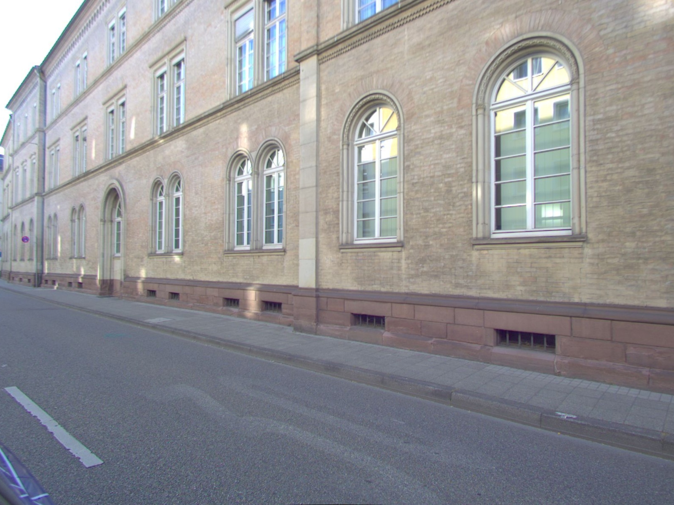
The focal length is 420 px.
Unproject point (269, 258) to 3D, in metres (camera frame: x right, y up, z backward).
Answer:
(-1.69, -0.14, -10.55)

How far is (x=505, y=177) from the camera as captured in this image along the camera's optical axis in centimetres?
680

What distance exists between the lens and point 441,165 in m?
6.90

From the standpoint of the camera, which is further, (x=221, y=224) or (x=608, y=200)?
(x=221, y=224)

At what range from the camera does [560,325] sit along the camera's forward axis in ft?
18.1

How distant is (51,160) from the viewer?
2722cm

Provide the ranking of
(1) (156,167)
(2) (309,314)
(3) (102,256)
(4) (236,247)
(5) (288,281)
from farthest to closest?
1. (3) (102,256)
2. (1) (156,167)
3. (4) (236,247)
4. (5) (288,281)
5. (2) (309,314)

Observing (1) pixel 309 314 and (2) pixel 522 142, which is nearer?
(2) pixel 522 142

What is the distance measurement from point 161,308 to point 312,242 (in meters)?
7.92

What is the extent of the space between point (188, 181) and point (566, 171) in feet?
36.8

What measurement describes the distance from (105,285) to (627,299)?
66.6 ft

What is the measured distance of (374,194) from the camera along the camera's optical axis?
8.76m

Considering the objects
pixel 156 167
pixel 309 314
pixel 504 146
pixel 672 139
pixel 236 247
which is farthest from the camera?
pixel 156 167

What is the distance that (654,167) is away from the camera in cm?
492

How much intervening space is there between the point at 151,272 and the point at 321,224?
31.0 feet

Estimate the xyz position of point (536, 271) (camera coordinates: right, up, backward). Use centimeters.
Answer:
(276, -25, -582)

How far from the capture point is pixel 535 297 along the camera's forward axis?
19.0 ft

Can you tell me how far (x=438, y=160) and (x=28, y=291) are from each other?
91.2 ft

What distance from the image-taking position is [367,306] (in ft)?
25.6

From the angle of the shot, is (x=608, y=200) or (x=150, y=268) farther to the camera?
(x=150, y=268)

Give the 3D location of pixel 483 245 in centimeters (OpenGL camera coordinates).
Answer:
(221, 9, -635)

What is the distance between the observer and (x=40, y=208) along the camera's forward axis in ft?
90.7

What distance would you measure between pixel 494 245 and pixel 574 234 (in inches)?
41.9
